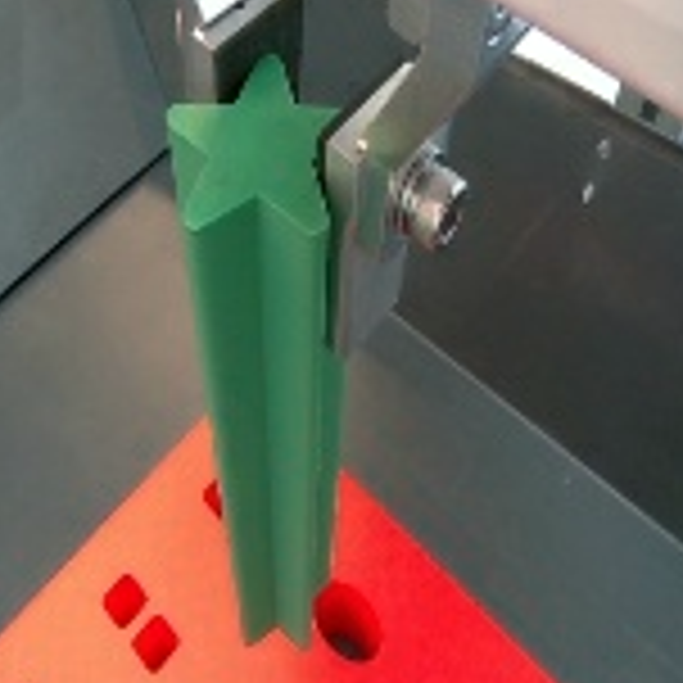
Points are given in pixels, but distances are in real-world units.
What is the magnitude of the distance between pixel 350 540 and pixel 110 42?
38.0 cm

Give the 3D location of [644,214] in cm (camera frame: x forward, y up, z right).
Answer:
(35.9, 4.5, 14.4)

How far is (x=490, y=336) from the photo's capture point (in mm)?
461

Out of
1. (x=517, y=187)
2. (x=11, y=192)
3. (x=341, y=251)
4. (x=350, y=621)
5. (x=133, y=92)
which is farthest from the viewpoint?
(x=133, y=92)

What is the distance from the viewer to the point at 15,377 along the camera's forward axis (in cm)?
47.3

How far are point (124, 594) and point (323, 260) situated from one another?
27.1 cm

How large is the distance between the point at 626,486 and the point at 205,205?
37.6 centimetres

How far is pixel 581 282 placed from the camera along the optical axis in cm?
39.9

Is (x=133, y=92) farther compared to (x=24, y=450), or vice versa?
(x=133, y=92)

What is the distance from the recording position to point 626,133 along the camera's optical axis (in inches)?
13.77

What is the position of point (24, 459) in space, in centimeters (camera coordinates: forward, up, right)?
(43.9, -5.7, -20.7)

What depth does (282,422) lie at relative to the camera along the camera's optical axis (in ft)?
0.542

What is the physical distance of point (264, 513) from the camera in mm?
191

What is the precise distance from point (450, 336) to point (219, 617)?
0.223 meters

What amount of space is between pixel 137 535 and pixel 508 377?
0.245m

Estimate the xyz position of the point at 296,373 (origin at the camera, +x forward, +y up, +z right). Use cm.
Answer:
(15.1, -0.5, -1.0)

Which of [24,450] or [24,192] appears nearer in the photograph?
[24,450]

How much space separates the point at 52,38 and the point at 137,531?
1.078 feet

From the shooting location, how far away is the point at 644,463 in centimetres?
42.0

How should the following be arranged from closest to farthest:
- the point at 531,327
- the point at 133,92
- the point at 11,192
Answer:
the point at 531,327, the point at 11,192, the point at 133,92

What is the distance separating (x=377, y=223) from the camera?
12.7 cm

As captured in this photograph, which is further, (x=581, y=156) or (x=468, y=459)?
(x=468, y=459)

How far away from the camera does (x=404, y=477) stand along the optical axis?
1.450ft
